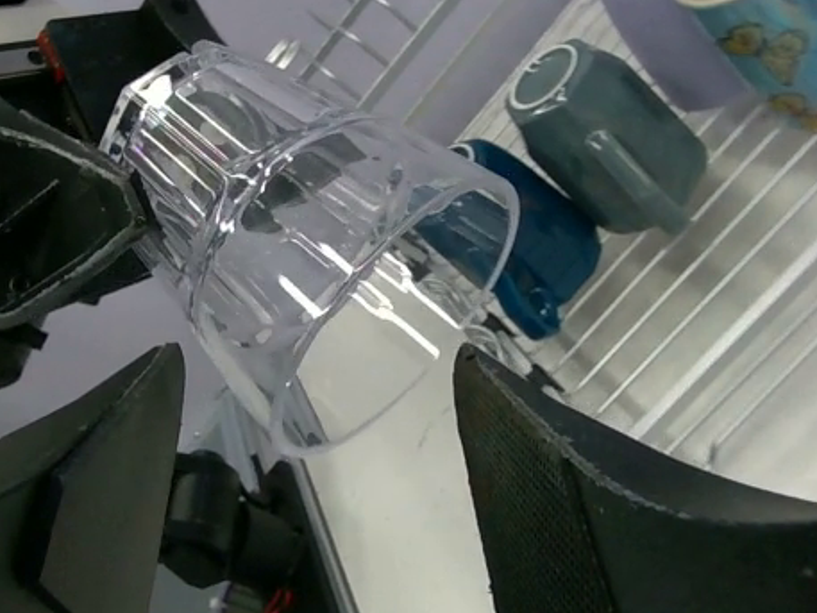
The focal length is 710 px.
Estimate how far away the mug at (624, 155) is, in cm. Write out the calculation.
Actual size ~ 13.0 cm
Opposite edges: (531, 62), (689, 220)
Apparent size = sqrt((689 - 531)**2 + (220 - 62)**2) = 223 px
Depth = focal length * actual size / apparent size = 710 * 13.0 / 223 = 41.4 cm
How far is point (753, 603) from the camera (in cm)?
5.0
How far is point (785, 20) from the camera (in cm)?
32.7
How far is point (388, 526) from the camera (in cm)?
54.9
